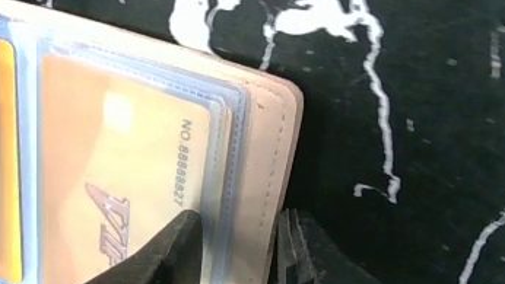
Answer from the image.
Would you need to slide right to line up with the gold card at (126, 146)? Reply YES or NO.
NO
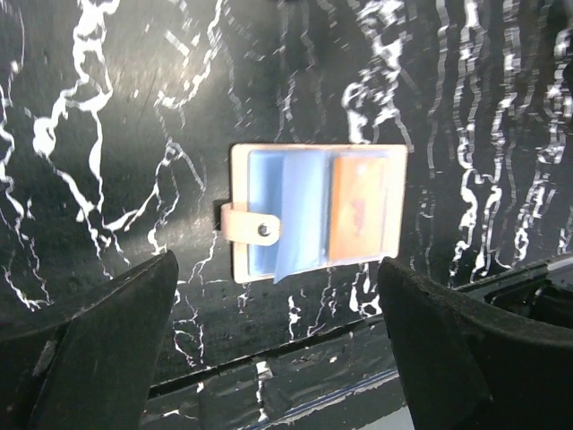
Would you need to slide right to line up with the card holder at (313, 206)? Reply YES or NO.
YES
